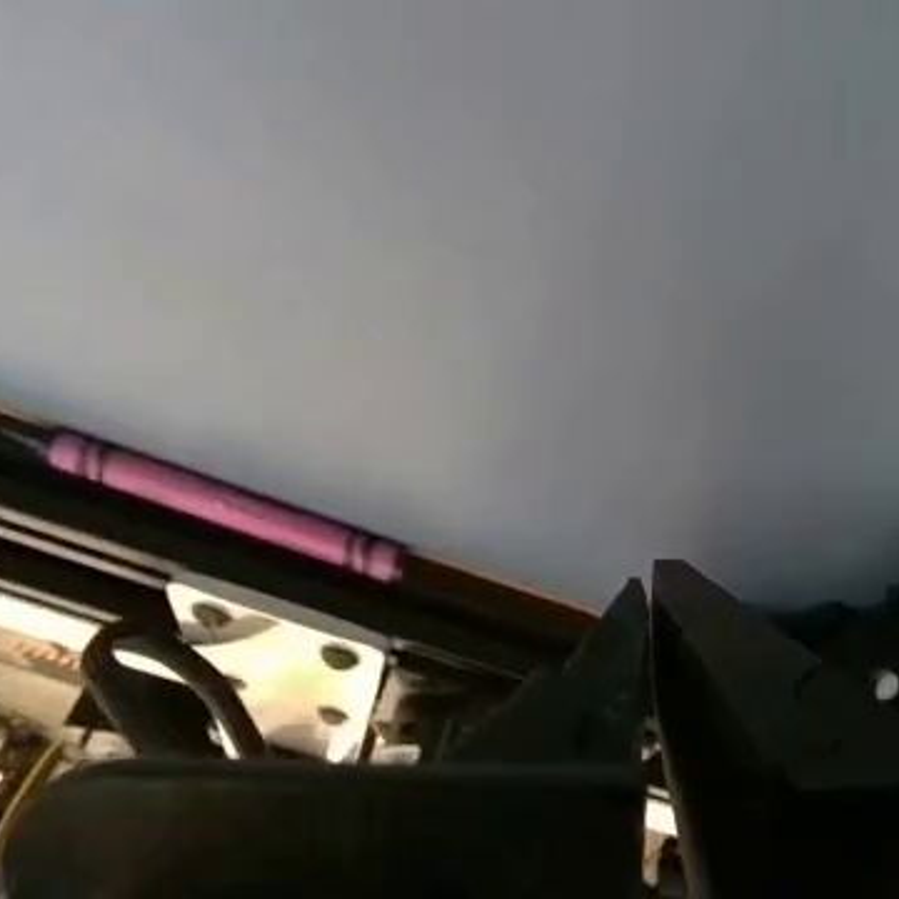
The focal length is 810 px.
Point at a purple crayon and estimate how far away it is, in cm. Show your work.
Pixel: (218, 495)
Opposite edges: (34, 439), (402, 566)
Apparent size = √((402 − 34)² + (566 − 439)²) = 389 px
Physical size ≈ 8.3 cm
Depth = focal length × physical size / apparent size = 810 × 8.3 / 389 = 17.3 cm
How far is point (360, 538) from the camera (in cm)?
18.0
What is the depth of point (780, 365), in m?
0.114
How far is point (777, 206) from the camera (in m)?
0.094
